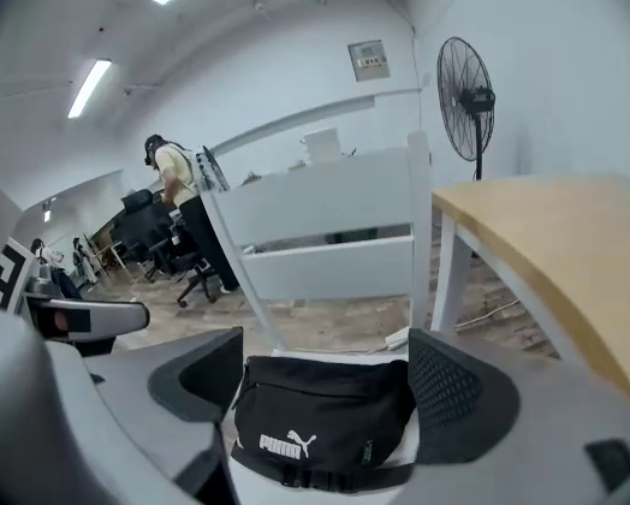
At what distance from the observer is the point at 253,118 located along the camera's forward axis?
91.57 inches

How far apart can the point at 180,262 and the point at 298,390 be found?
5.166ft

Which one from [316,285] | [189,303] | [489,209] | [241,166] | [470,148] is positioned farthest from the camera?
[241,166]

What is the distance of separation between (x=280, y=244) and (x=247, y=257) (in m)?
1.917

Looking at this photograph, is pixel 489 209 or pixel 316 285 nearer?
pixel 489 209

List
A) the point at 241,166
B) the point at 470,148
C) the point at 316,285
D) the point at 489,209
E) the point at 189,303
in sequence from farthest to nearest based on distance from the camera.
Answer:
1. the point at 241,166
2. the point at 189,303
3. the point at 470,148
4. the point at 316,285
5. the point at 489,209

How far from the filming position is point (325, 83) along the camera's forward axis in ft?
6.303

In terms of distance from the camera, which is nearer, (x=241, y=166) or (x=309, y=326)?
(x=309, y=326)

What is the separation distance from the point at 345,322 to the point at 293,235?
34.43 inches

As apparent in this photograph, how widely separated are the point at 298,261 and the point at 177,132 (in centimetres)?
403.4

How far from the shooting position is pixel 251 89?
206.3 cm

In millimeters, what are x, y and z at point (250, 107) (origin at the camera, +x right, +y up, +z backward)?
(-1007, 2189, -2230)

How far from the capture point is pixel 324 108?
86.11 inches

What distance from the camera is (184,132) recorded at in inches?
99.37

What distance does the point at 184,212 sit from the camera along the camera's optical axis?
1162 millimetres

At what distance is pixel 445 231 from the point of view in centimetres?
31.6

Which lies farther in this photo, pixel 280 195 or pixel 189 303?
pixel 189 303

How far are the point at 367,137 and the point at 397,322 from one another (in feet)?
8.322

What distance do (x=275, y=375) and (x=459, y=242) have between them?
451 millimetres

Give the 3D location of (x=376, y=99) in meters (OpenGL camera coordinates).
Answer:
(0.838, 2.126, -1.956)

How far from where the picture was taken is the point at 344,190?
0.233 metres

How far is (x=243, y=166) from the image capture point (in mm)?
2863

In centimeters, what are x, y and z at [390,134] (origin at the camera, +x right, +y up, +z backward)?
(108.0, 172.2, -220.9)
